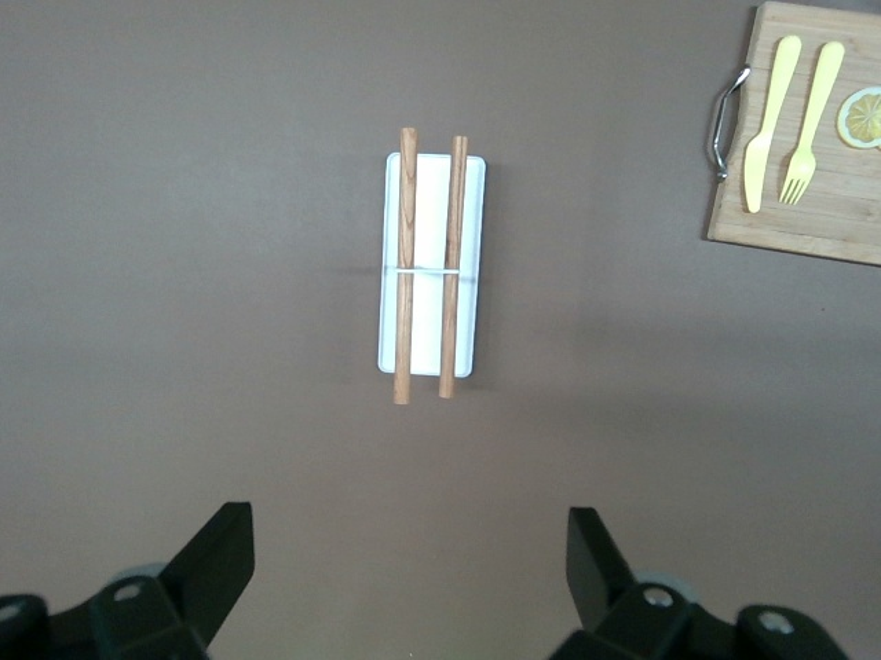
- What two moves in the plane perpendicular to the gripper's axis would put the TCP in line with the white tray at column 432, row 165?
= 0.3 cm to the left and 20.2 cm up
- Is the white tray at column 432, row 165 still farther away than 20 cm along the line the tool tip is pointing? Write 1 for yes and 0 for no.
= 1
